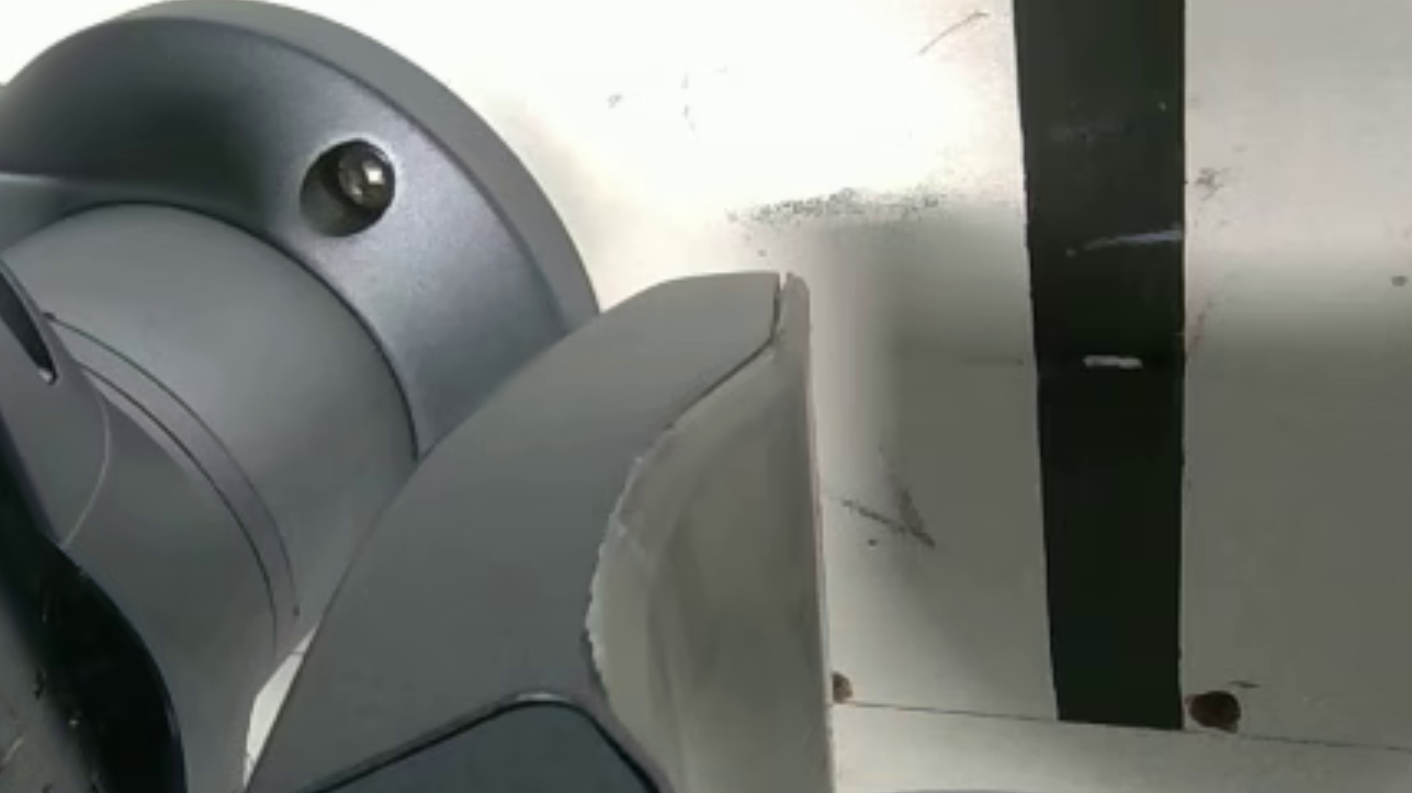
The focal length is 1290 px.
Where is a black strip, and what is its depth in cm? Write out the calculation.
Pixel: (1104, 208)
Endpoints: (1025, 210), (1183, 210)
Size in pixels = 1183 - 1025 = 158 px
Physical size ≈ 2.0 cm
Distance from the camera = focal length * physical size / size in pixels = 1290 * 2.0 / 158 = 16.3 cm
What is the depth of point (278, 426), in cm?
16.1
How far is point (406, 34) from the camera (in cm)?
17.7
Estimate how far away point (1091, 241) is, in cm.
16.8
